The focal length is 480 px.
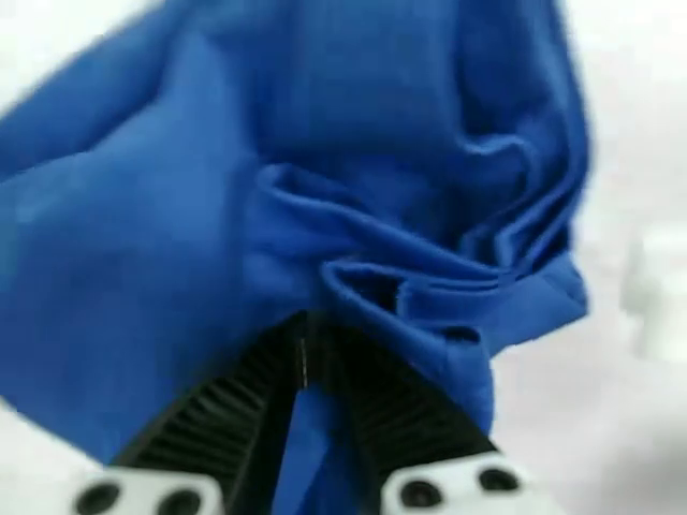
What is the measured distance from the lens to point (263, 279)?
0.128 metres

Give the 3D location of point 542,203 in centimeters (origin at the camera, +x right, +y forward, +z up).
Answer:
(4.9, 12.0, 1.4)

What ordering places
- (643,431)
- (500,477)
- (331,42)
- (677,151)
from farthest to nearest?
(643,431) > (677,151) > (331,42) > (500,477)

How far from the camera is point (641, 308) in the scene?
15.2 cm

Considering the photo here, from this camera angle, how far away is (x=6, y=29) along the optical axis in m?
0.121

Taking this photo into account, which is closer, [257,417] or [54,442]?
[257,417]

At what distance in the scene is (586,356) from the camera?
160mm

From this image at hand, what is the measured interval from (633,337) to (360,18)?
0.129 meters

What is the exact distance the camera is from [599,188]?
0.446 ft

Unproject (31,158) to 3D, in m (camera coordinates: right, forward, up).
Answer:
(-0.076, 0.119, 0.024)

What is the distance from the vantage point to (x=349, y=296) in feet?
0.415

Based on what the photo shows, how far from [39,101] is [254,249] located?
0.061 metres

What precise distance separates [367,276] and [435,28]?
0.061 m

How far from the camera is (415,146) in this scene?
4.68 inches

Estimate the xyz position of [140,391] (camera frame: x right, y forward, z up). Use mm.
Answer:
(-56, 135, -37)

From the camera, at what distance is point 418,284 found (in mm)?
125

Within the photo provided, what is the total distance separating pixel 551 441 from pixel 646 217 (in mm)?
87

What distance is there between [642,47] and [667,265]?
64 millimetres

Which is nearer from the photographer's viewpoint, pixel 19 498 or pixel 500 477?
pixel 500 477

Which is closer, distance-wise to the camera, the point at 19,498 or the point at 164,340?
the point at 164,340

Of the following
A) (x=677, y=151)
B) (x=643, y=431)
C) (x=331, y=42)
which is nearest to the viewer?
(x=331, y=42)

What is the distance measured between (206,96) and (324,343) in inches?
2.56

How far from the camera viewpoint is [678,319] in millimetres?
153
